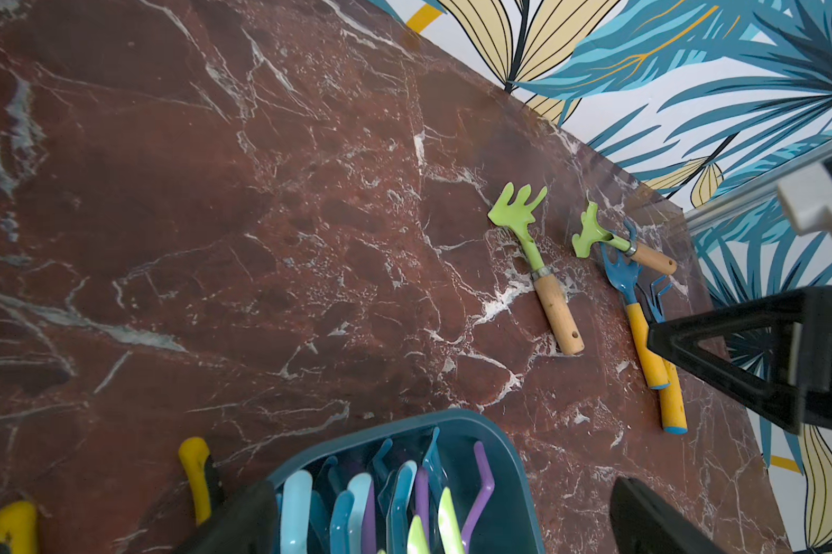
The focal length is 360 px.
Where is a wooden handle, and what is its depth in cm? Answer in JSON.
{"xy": [547, 284], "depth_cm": 37.0}
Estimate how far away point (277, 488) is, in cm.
15.6
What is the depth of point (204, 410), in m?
0.19
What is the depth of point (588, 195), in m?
0.53
